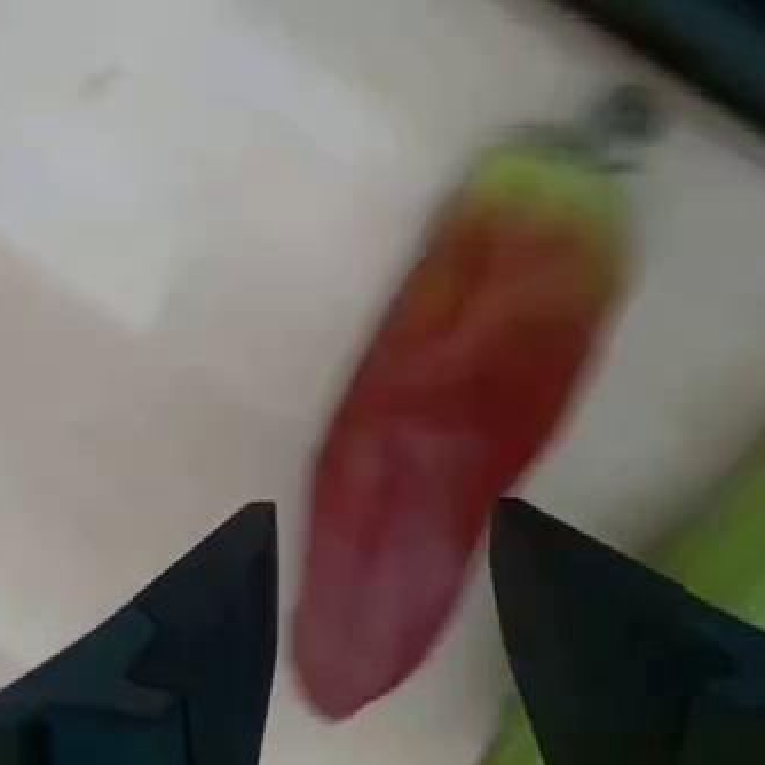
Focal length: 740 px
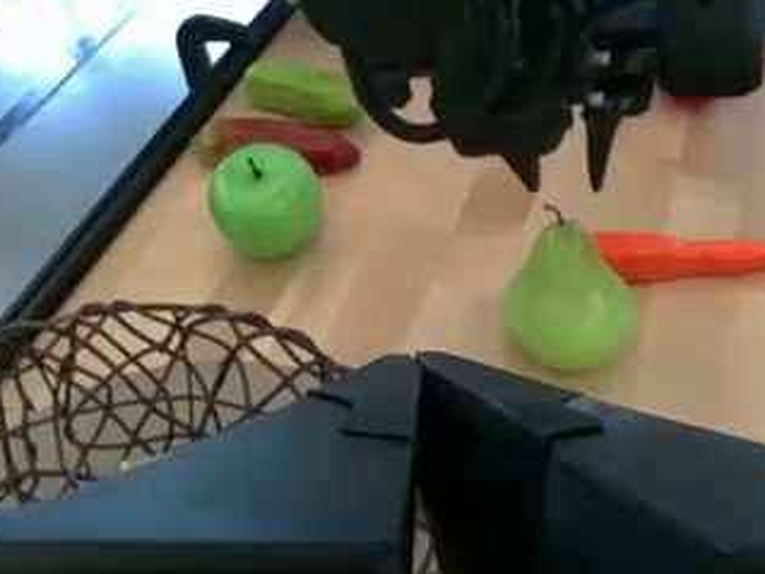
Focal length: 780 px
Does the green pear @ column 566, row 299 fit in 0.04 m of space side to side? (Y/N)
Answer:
N
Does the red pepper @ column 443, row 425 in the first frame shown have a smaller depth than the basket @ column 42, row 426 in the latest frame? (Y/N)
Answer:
Y
